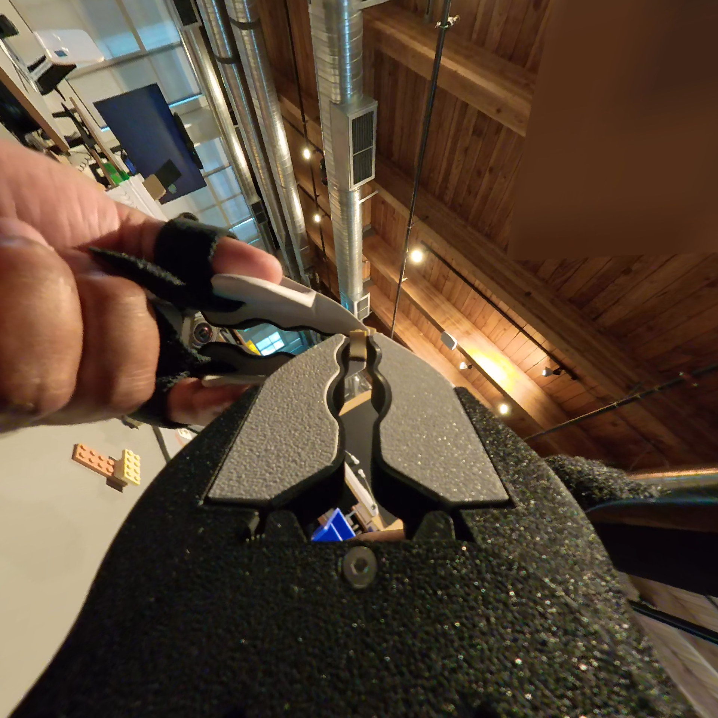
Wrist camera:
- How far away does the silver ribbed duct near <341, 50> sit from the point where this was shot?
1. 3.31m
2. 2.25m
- 2.
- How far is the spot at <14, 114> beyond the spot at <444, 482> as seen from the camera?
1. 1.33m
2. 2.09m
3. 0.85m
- 1.
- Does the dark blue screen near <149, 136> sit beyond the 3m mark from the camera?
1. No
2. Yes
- 2.
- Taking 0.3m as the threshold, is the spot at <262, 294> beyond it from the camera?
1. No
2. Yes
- 1.
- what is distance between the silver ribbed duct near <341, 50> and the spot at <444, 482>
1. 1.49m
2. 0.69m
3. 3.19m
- 3.
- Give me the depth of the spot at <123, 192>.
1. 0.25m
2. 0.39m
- 2.
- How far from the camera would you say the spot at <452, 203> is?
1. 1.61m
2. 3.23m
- 2.
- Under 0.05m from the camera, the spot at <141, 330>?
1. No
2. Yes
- 1.
